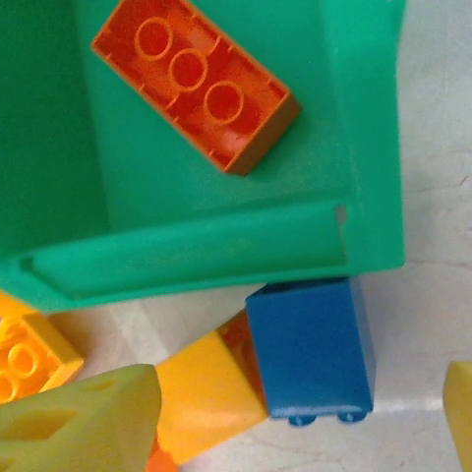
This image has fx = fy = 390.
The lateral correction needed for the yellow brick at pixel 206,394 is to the left.
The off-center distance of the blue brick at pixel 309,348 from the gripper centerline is 0.3 cm to the right.
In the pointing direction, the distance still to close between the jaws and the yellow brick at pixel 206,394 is 1.8 cm.
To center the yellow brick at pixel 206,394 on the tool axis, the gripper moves 2.9 cm to the left and 2.5 cm down.
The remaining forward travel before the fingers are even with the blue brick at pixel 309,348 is 1.8 cm.
